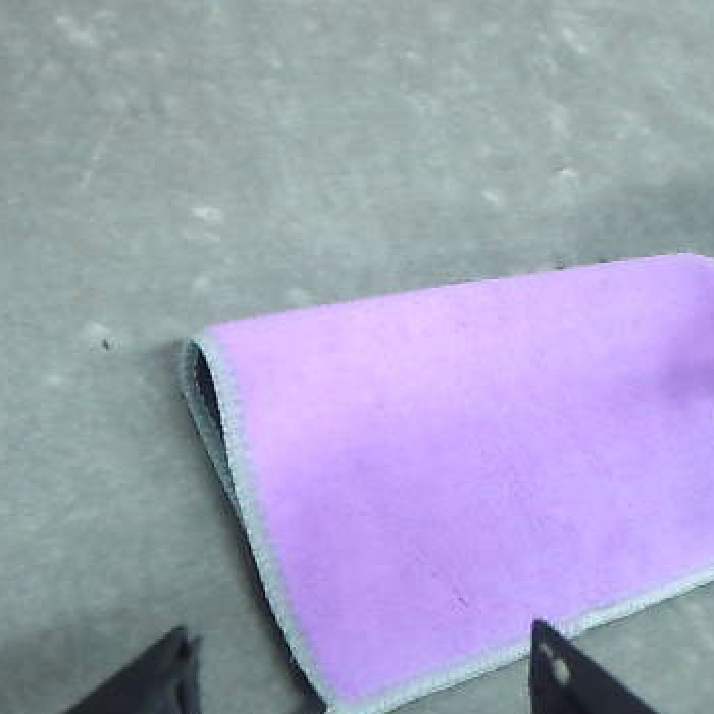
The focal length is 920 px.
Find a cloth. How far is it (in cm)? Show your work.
Pixel: (460, 464)
Edges: (459, 285), (583, 626)
Span in the image = √((583 - 459)² + (626 - 285)²) = 363 px
Real span ≈ 12.8 cm
Depth = focal length × real span / span in the image = 920 × 12.8 / 363 = 32.4 cm
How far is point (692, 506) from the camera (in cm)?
34.6
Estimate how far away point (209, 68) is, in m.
0.375
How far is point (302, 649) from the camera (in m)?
0.265
